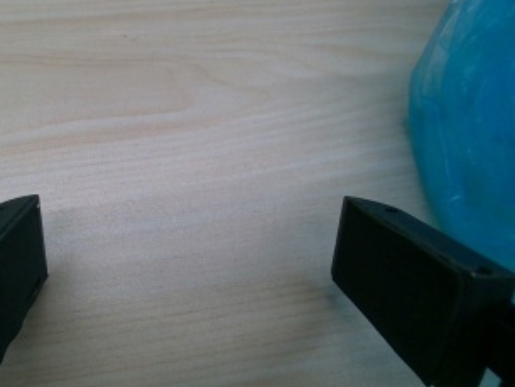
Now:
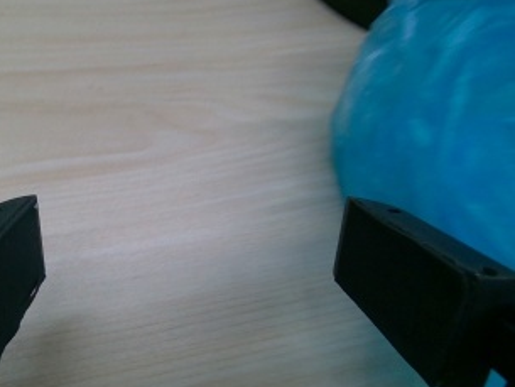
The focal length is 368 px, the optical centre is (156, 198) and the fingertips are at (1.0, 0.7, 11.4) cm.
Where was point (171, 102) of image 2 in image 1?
[217, 54]
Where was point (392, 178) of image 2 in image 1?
[490, 149]
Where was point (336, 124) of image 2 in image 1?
[419, 80]
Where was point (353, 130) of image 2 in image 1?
[445, 88]
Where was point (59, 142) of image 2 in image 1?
[90, 101]
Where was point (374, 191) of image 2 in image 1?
[463, 162]
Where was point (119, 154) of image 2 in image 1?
[156, 115]
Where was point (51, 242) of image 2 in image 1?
[81, 215]
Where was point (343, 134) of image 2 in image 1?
[428, 93]
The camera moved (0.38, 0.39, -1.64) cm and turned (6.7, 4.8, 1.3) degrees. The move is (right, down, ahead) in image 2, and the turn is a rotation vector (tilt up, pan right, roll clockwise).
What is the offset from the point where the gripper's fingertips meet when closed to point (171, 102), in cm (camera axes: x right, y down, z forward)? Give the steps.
Match in image 1: (217, 54)
Lens distortion: small
With the camera's turn undone = (217, 54) rotated by (-6.7, -4.8, -1.3) degrees = (181, 102)
Parallax in x = 181 - 171 = 10 px
Pixels from centre = 181 - 156 = 25 px
Depth = (focal length * move right - pixels from centre * move ahead) / parallax = (368 * 0.38 - 25 * (-1.64)) / 10 = (139.84 - (-41)) / 10 = 180.84 / 10 = 18.1 cm
Right of the camera = (x - centre x) * depth / focal length = (171 - 156) * 18.1 / 368 = 0.7 cm
Down from the camera = (y - centre y) * depth / focal length = (102 - 198) * 18.1 / 368 = -4.7 cm
Offset = (right, down, depth) - fingertips = (0.7, -4.7, 18.1) - (1.0, 0.7, 11.4) = (-0.3, -5.4, 6.7) cm
Between the fingers? no
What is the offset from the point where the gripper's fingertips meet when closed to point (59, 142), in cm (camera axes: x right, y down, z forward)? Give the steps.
Match in image 1: (90, 101)
Lens distortion: small
With the camera's turn undone = (90, 101) rotated by (-6.7, -4.8, -1.3) degrees = (58, 146)
Parallax in y = 146 - 142 = 4 px, too small to triangulate
Estimated depth: about 15.4 cm
Right of the camera = (x - centre x) * depth / focal length = (59 - 156) * 15.4 / 368 = -4.1 cm
Down from the camera = (y - centre y) * depth / focal length = (142 - 198) * 15.4 / 368 = -2.3 cm
Offset = (right, down, depth) - fingertips = (-4.1, -2.3, 15.4) - (1.0, 0.7, 11.4) = (-5.1, -3.0, 4.0) cm
Between the fingers? no
